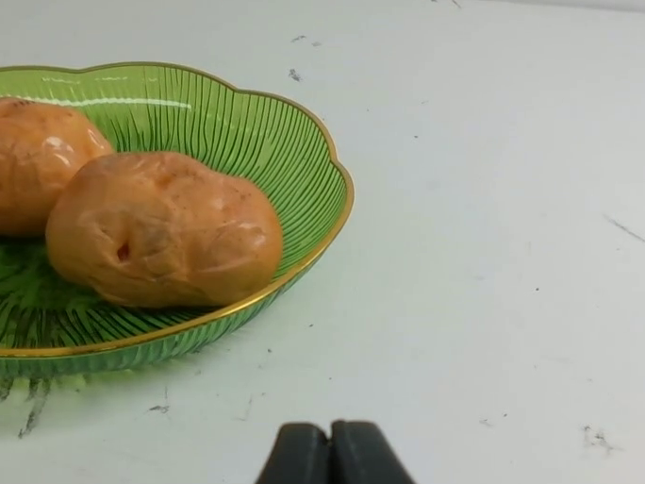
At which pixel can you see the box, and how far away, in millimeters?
I can't see the box here.
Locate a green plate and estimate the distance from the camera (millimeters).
column 244, row 126, 462 millimetres
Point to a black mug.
I can't tell, because I don't see any black mug.
